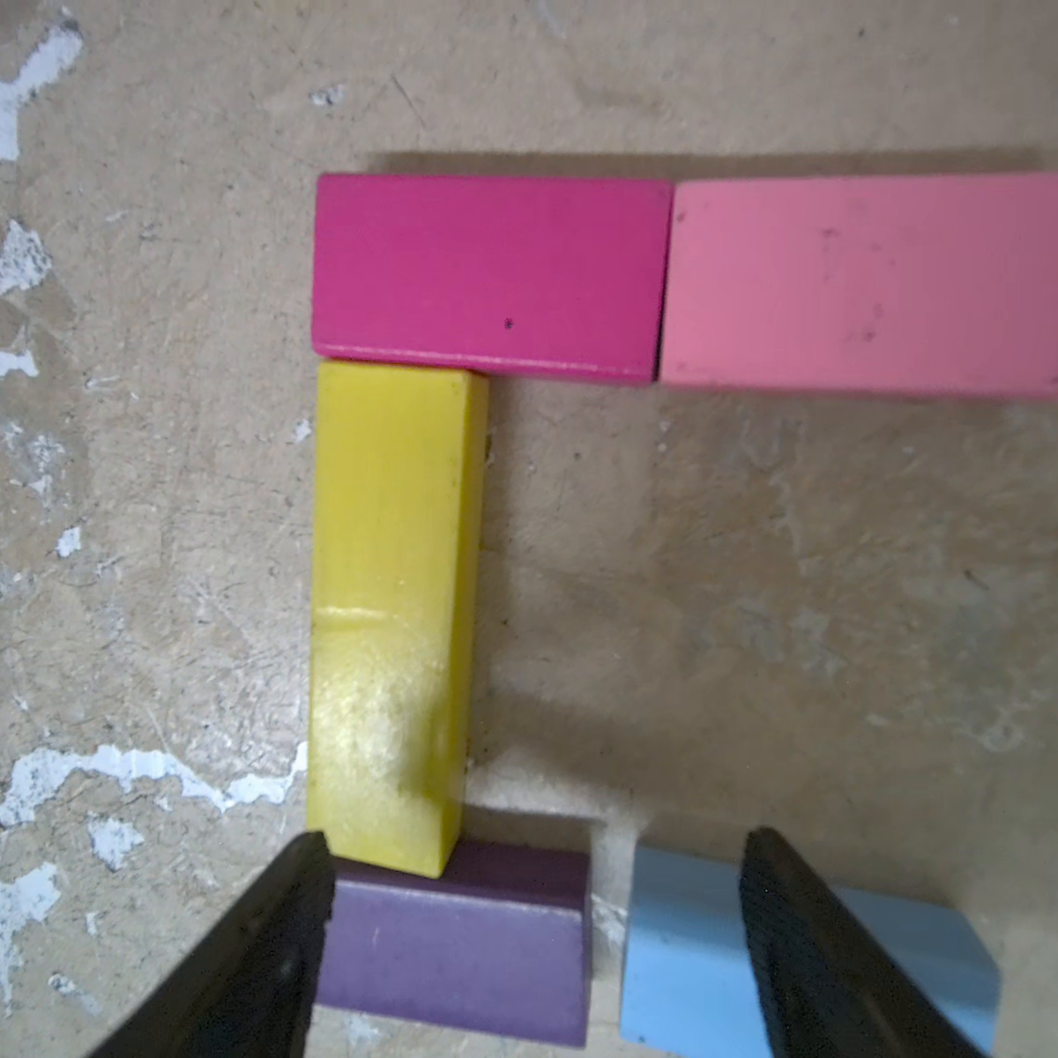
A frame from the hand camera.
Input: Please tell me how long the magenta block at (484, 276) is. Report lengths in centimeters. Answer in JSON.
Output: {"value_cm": 6.0}
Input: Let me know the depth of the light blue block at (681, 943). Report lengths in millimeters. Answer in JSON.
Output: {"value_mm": 107}
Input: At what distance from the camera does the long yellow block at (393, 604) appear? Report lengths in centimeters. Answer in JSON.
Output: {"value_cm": 10.9}
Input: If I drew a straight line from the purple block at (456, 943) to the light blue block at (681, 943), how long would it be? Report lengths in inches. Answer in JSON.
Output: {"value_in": 1.7}
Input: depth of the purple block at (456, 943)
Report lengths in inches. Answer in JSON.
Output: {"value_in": 4.5}
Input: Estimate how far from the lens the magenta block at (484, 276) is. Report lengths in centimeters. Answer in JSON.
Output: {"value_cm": 9.8}
